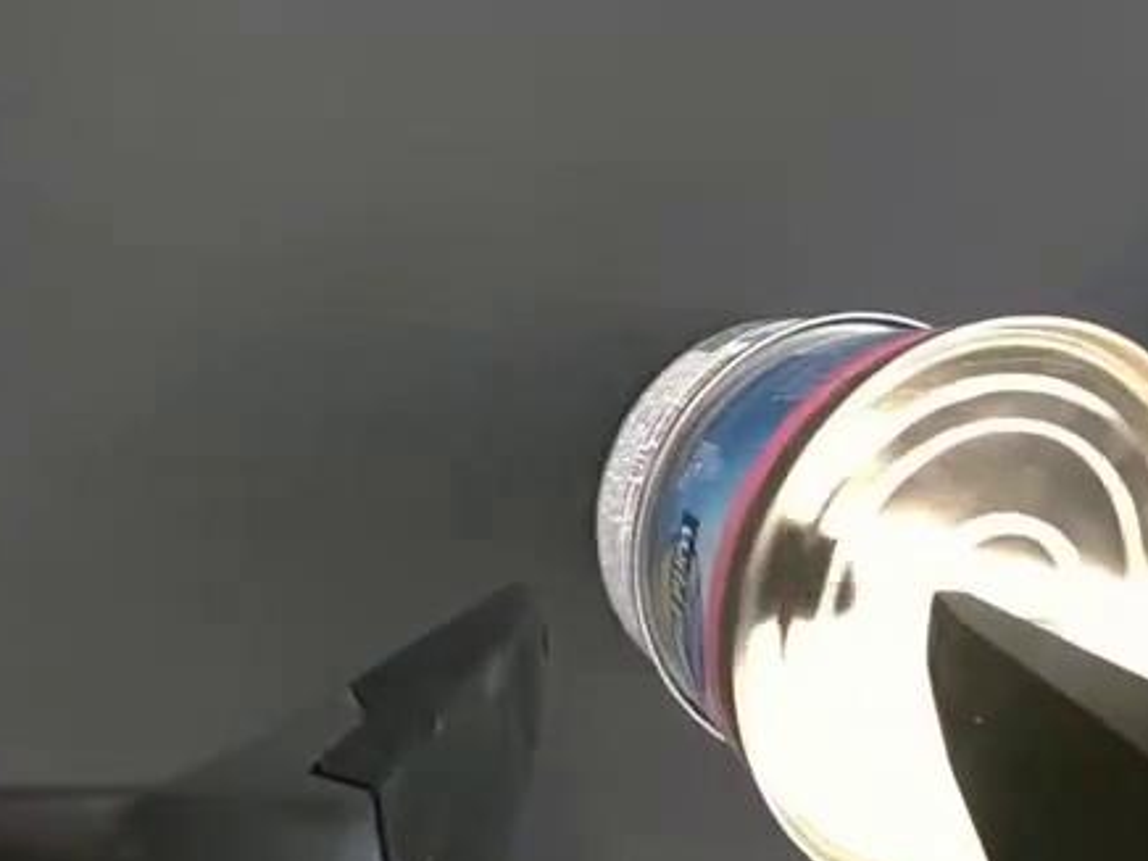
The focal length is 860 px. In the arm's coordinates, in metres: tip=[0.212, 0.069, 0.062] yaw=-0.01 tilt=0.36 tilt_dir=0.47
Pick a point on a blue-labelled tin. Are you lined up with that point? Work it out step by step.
Blue-labelled tin: at (688, 556)
Where the gripper would land: (744, 605)
Offset right in the picture ≈ -0.002 m
Offset up in the picture ≈ 0.002 m
Picture right, in the arm's axes = (cos(yaw), sin(yaw)) = (cos(-0.01), sin(-0.01)) = (1.000, -0.010)
Picture up, in the arm's axes = (-sin(yaw), cos(yaw)) = (0.010, 1.000)
Move = offset right · picture right + offset up · picture up = -0.002 · (1.000, -0.010) + 0.002 · (0.010, 1.000) = (-0.002, 0.002) m
New position = tip + move = (0.212, 0.069) + (-0.002, 0.002) = (0.210, 0.071) m
Length of the move = √((-0.002)² + 0.002²) = 0.003 m
Lined up (within 0.02 m)? 0.003 < 0.02, so yes
